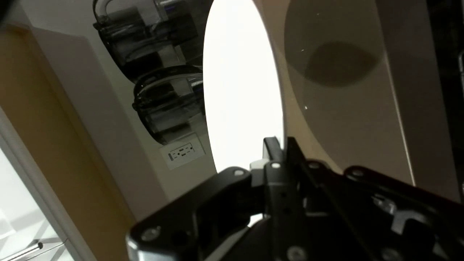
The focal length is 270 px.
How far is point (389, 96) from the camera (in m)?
0.201
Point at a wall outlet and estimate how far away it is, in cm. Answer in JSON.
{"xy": [181, 151], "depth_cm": 82.7}
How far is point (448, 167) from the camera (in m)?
0.219
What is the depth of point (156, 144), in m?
0.808
